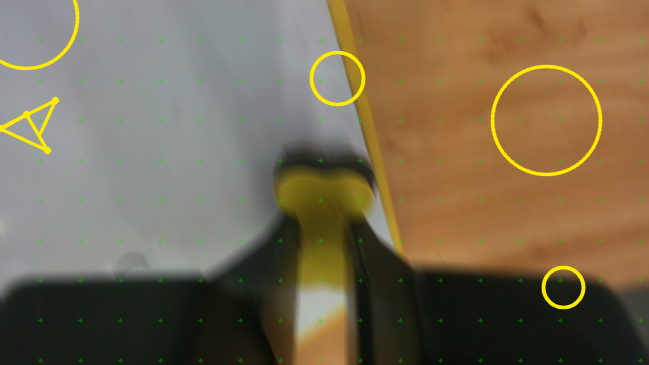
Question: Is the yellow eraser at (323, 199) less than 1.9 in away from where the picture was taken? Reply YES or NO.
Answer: NO

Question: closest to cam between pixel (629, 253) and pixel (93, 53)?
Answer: pixel (93, 53)

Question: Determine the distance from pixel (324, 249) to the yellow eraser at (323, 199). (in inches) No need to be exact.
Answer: 1

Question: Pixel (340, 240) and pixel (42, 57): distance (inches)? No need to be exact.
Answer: 8

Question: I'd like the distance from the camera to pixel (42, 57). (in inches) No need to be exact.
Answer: 7

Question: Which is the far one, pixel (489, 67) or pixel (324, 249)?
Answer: pixel (489, 67)

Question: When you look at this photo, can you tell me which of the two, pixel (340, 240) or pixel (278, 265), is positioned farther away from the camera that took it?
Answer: pixel (340, 240)

